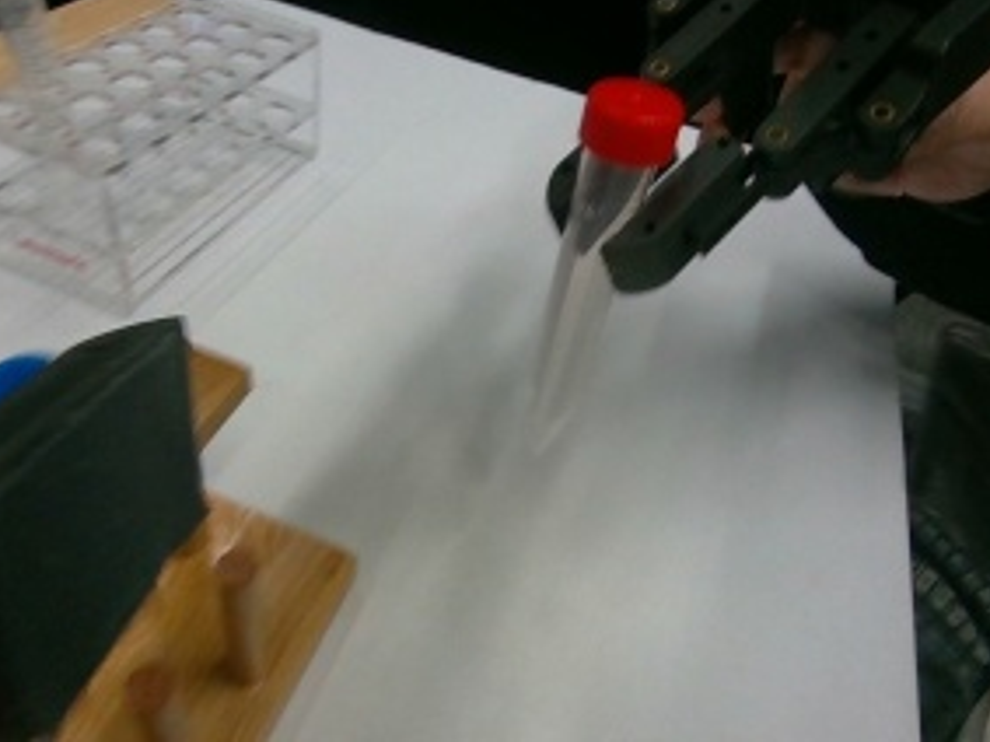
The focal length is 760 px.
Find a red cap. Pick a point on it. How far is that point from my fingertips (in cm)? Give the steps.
Where the fingertips would meet: at (547, 373), depth ≈ 11.4 cm
Red cap: at (634, 110), depth ≈ 15.7 cm
Ahead = object depth - fingertip depth = 15.7 - 11.4 = 4.3 cm
Right of the fingertips ≈ 2.2 cm
Down from the fingertips ≈ -5.2 cm
Straight-line distance = √(ahead² + right² + down²) = √(4.3² + 2.2² + (-5.2)²) = 7.1 cm
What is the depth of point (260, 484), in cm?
26.9
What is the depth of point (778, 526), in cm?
28.8
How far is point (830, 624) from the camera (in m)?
0.26
